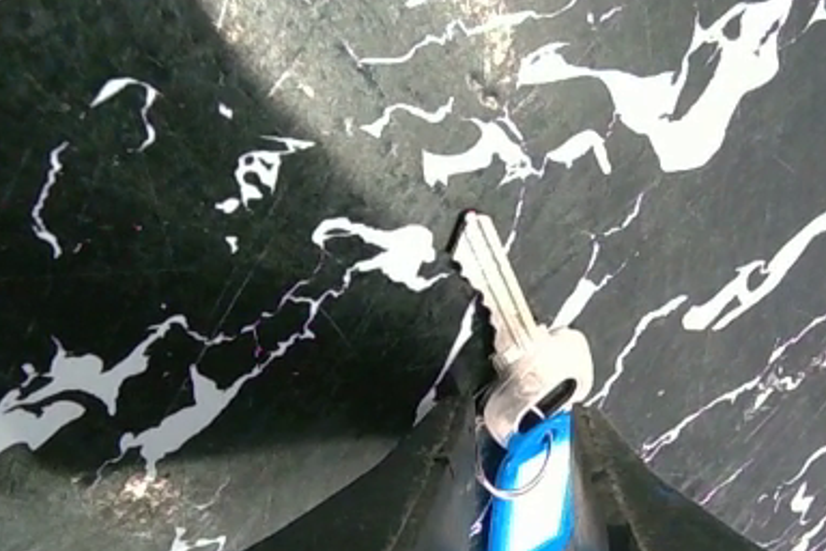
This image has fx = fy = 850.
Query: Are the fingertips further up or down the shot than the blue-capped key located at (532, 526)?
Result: up
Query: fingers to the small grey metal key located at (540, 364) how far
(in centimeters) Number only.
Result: 1.1
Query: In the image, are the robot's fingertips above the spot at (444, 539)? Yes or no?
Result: yes
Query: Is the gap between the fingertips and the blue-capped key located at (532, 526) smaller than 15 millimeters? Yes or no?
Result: no
